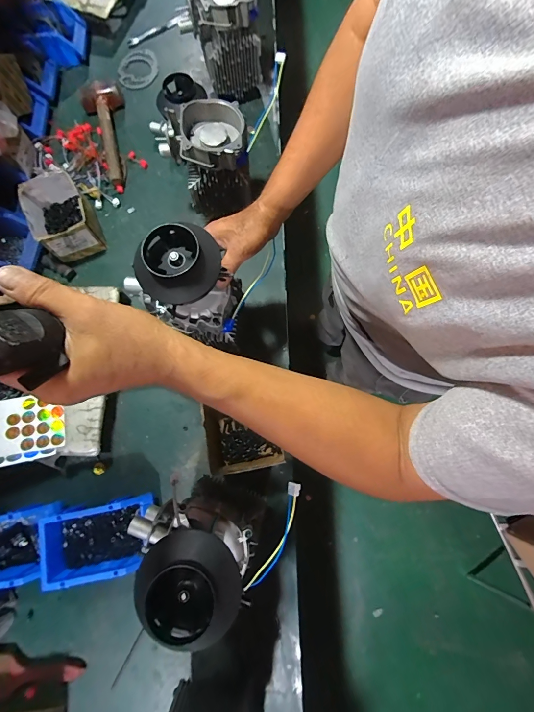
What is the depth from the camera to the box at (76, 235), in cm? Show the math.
Opposite edges: (39, 174), (82, 260)
True size parallel to the image plane: about 21.1 cm
Apparent size = sqrt((82 - 39)^2 + (260 - 174)^2) = 96 px
Focal length: about 330 px
Depth = focal length * true size / apparent size = 330 * 21.1 / 96 = 72.5 cm
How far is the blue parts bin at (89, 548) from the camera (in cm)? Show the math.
Opposite edges: (39, 529), (154, 502)
True size parallel to the image plane: about 21.4 cm
Apparent size = sqrt((154 - 39)^2 + (529 - 502)^2) = 118 px
Depth = focal length * true size / apparent size = 330 * 21.4 / 118 = 59.8 cm
